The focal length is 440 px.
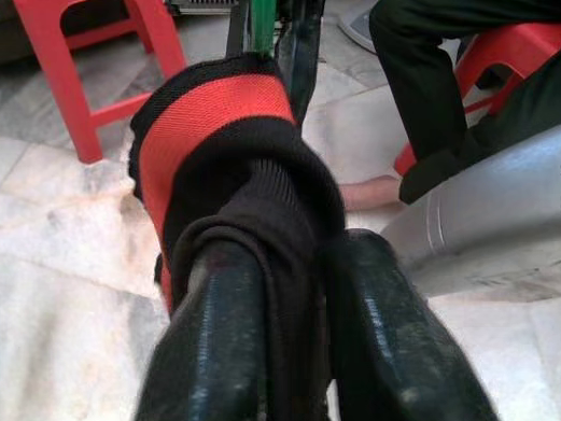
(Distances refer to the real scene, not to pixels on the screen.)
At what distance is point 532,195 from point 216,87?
248 millimetres

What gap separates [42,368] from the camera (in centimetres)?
78.6

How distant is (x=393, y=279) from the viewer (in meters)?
0.071

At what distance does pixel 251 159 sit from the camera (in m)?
0.108

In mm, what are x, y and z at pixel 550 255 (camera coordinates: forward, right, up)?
(301, 183, -31)

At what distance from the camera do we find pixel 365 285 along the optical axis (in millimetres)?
69

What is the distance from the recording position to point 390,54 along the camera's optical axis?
79.4 centimetres

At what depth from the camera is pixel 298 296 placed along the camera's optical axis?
81 mm

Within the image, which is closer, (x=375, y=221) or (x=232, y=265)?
(x=232, y=265)

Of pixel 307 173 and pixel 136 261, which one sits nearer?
pixel 307 173

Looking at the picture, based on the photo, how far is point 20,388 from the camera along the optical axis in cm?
76.3

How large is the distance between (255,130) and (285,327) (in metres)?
0.052

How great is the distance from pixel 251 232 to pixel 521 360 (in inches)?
35.21

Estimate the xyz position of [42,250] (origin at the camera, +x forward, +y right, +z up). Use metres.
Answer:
(0.923, -0.523, -0.088)

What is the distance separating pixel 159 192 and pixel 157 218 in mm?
12

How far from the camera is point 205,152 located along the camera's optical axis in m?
0.116

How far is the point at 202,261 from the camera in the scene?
0.251ft

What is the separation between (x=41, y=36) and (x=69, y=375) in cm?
66.8

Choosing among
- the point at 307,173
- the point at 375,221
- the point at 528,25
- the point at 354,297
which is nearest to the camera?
the point at 354,297

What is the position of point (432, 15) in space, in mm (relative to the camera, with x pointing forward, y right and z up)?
(739, 251, 323)

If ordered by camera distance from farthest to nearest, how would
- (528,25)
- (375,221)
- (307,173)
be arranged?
(375,221), (528,25), (307,173)

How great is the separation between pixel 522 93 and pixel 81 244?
2.860 feet

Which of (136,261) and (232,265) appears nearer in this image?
(232,265)
